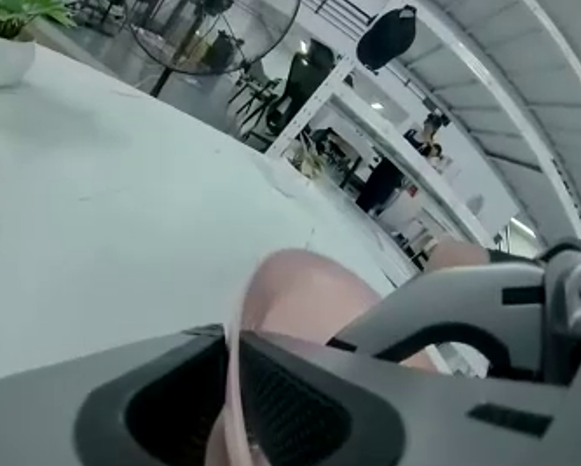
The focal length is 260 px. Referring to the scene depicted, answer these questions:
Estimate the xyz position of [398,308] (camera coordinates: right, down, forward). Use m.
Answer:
(0.046, 0.031, 0.110)

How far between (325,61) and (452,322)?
240.1 cm

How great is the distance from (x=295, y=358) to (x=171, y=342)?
46 mm

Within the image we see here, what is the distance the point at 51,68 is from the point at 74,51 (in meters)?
2.189

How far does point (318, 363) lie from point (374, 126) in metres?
1.005

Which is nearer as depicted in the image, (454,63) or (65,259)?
(65,259)

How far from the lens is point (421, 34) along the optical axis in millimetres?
860

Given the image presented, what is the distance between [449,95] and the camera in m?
1.233

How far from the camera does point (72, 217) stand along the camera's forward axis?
0.112 meters

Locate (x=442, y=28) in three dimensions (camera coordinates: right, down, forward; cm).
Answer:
(59.1, -70.5, 76.4)

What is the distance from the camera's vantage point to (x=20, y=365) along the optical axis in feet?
0.191

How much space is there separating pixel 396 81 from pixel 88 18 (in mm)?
4561

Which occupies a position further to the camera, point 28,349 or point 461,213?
point 461,213

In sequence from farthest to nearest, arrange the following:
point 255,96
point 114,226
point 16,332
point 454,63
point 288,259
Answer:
point 255,96 → point 454,63 → point 288,259 → point 114,226 → point 16,332

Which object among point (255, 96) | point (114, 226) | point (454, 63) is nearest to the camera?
point (114, 226)

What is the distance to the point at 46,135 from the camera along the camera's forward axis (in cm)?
12.6

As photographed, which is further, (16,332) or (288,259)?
(288,259)

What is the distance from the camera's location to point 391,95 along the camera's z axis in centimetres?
403.7

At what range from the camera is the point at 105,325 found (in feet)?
0.313

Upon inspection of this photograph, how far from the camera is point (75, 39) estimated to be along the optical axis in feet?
4.740

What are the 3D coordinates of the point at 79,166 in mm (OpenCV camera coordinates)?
(-140, -43, 136)

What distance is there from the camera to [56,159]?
0.403 feet

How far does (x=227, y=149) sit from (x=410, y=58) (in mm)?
1304
